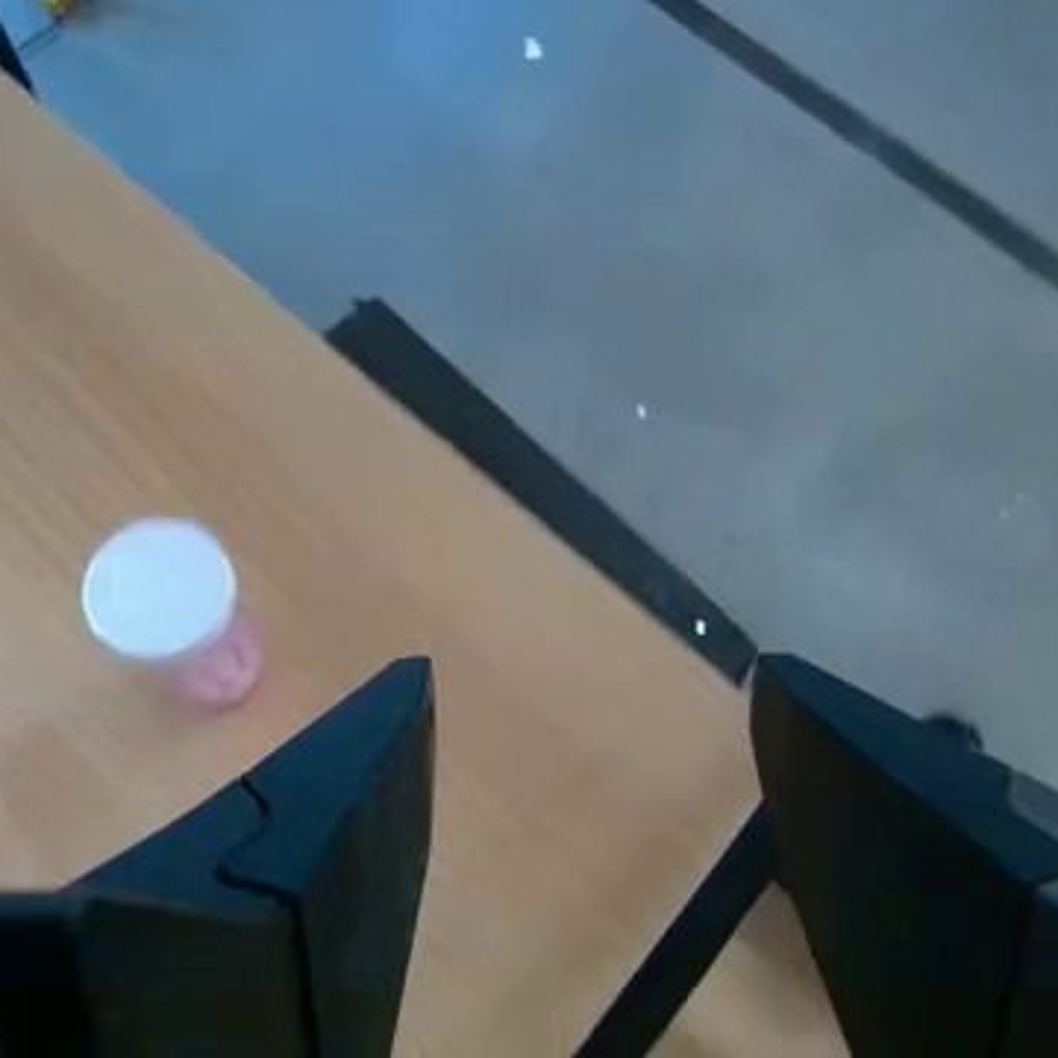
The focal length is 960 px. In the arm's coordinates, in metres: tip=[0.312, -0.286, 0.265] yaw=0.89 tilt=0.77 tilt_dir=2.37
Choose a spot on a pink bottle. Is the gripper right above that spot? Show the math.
Pink bottle: pixel (171, 609)
Spot straight below the gripper: (520, 818)
Offset right in the picture ≈ -0.068 m
Offset up in the picture ≈ 0.027 m
Picture right, in the arm's axes = (cos(yaw), sin(yaw)) = (cos(0.89), sin(0.89)) = (0.629, 0.777)
Picture up, in the arm's axes = (-sin(yaw), cos(yaw)) = (-0.777, 0.629)
Move = offset right * picture right + offset up * picture up = -0.068 * (0.629, 0.777) + 0.027 * (-0.777, 0.629) = (-0.064, -0.036) m
New position = tip + move = (0.312, -0.286) + (-0.064, -0.036) = (0.248, -0.322) m
Distance to move = sqrt((-0.064)^2 + (-0.036)^2) = 0.073 m
Lined up (within 0.02 m)? 0.073 >= 0.02, so no
